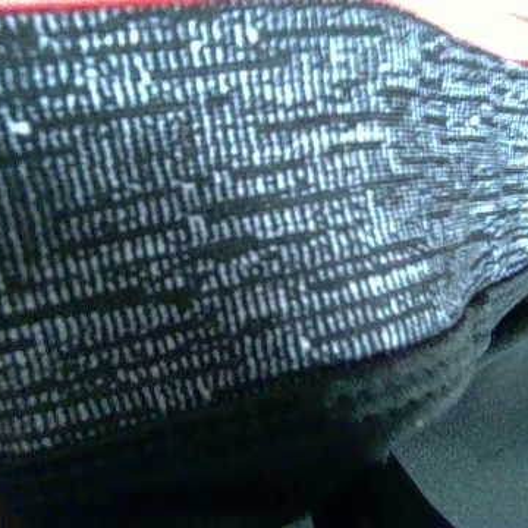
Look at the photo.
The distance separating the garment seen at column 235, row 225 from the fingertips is 5.1 cm.
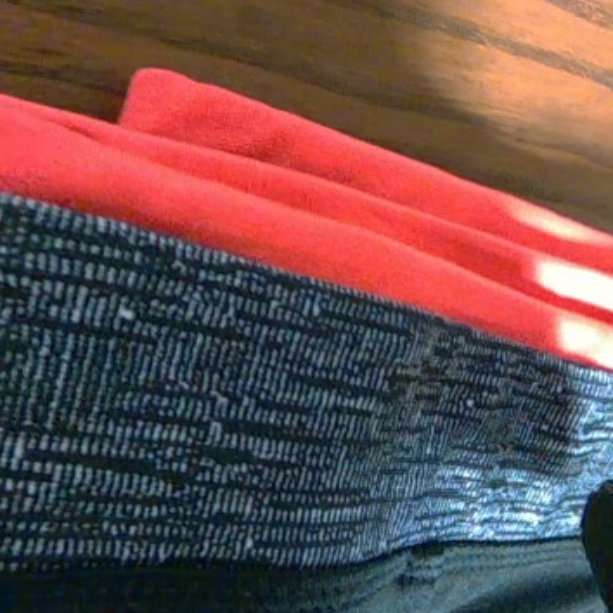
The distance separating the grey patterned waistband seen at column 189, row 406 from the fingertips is 3.5 cm.
